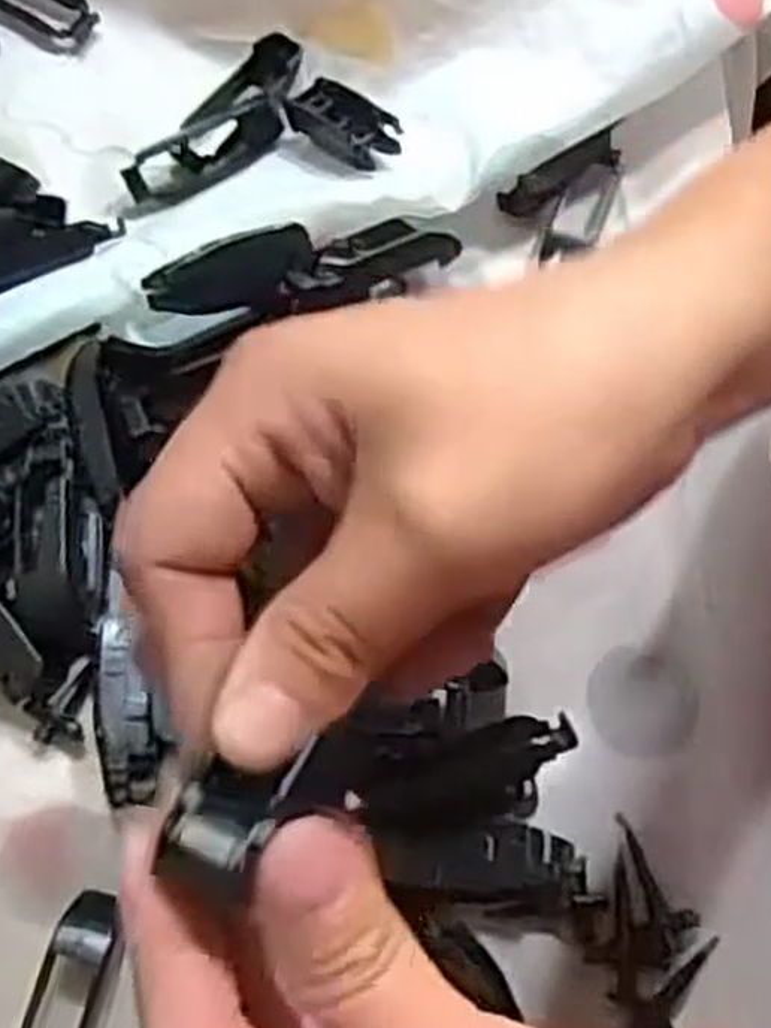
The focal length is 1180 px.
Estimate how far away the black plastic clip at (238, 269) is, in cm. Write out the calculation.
Edges: (146, 299), (315, 254)
Real size ~ 5.1 cm
Apparent size = sqrt((315 - 146)**2 + (299 - 254)**2) = 175 px
Depth = focal length * real size / apparent size = 1180 * 5.1 / 175 = 34.4 cm
